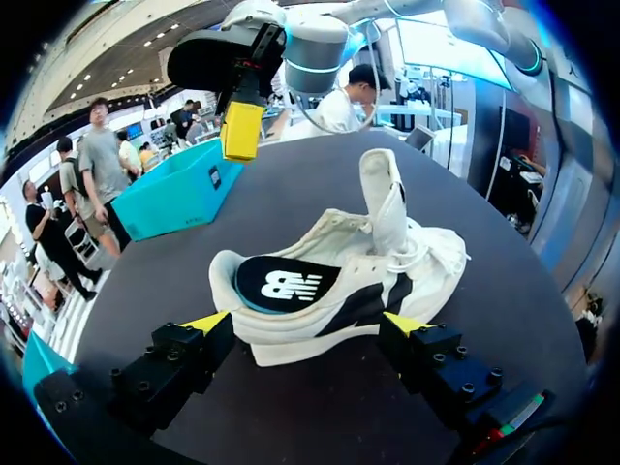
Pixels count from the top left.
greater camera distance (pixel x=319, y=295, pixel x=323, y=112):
Pixel x=323, y=112
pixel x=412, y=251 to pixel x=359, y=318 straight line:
3in
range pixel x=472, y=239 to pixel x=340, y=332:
11in
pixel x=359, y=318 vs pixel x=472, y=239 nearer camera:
Pixel x=359, y=318
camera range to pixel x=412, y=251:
6in
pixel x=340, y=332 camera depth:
7in
